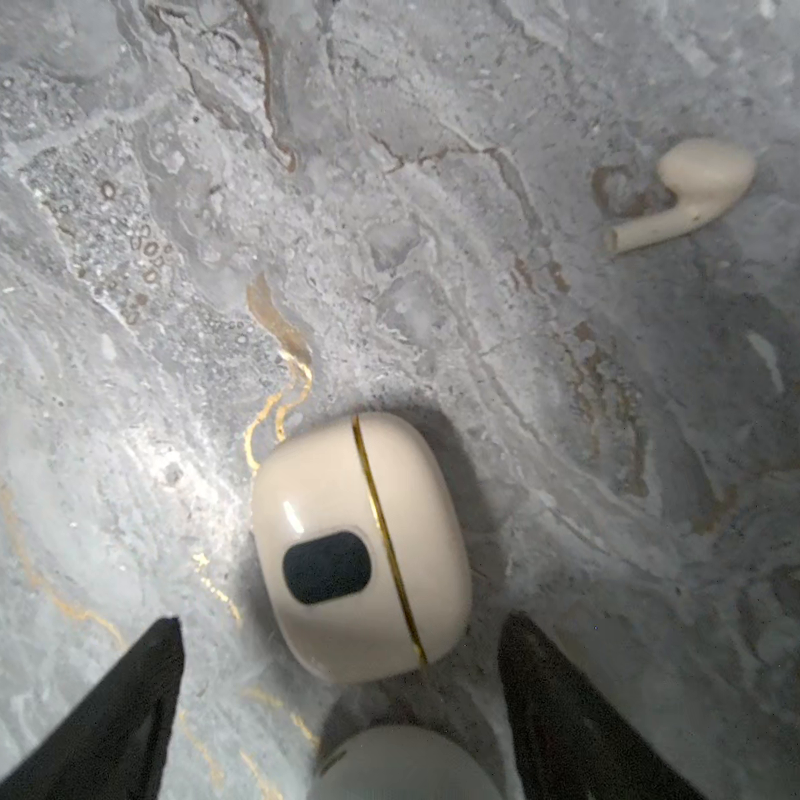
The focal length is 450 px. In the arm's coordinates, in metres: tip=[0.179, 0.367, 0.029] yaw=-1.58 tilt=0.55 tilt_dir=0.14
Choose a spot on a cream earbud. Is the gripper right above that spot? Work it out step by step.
Cream earbud: at (693, 193)
Spot straight below the gripper: (347, 646)
Error right in the image ≈ 0.080 m
Error up in the image ≈ 0.095 m
Image right, in the arm's axes = (cos(yaw), sin(yaw)) = (cos(-1.58), sin(-1.58)) = (-0.009, -1.000)
Image up, in the arm's axes = (-sin(yaw), cos(yaw)) = (1.000, -0.009)
Move = error right × image right + error up × image up = 0.080 × (-0.009, -1.000) + 0.095 × (1.000, -0.009) = (0.094, -0.081) m
Target = tip + move = (0.179, 0.367) + (0.094, -0.081) = (0.273, 0.286) m
Distance to move = √(0.094² + (-0.081)²) = 0.124 m
Lined up (within 0.02 m)? 0.124 ≥ 0.02, so no
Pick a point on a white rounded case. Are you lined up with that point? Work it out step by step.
White rounded case: at (402, 763)
Spot straight below the gripper: (347, 646)
Error right in the image ≈ 0.012 m
Error up in the image ≈ -0.024 m
Image right, in the arm's axes = (cos(yaw), sin(yaw)) = (cos(-1.58), sin(-1.58)) = (-0.009, -1.000)
Image up, in the arm's axes = (-sin(yaw), cos(yaw)) = (1.000, -0.009)
Move = error right × image right + error up × image up = 0.012 × (-0.009, -1.000) + (-0.024) × (1.000, -0.009) = (-0.024, -0.012) m
Target = tip + move = (0.179, 0.367) + (-0.024, -0.012) = (0.155, 0.355) m
Distance to move = √((-0.024)² + (-0.012)²) = 0.027 m
Lined up (within 0.02 m)? 0.027 ≥ 0.02, so no
